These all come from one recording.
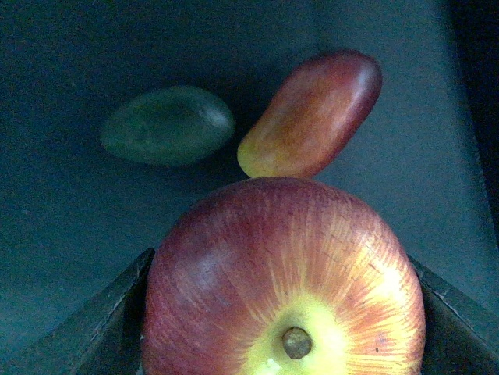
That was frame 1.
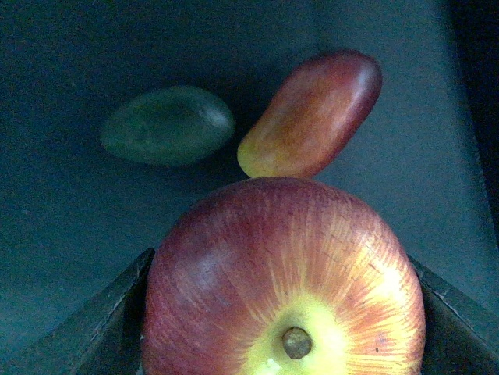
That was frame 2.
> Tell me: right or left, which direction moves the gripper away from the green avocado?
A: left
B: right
B: right
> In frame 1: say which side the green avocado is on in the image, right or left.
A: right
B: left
B: left
